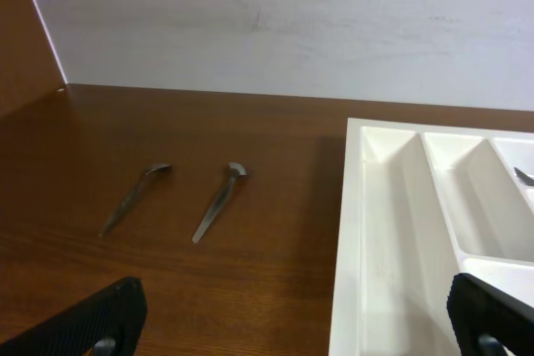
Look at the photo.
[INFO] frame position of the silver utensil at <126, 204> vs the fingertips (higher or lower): higher
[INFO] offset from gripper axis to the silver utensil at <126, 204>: left by 0.196m, down by 0.112m
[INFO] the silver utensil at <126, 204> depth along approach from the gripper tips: 0.240m
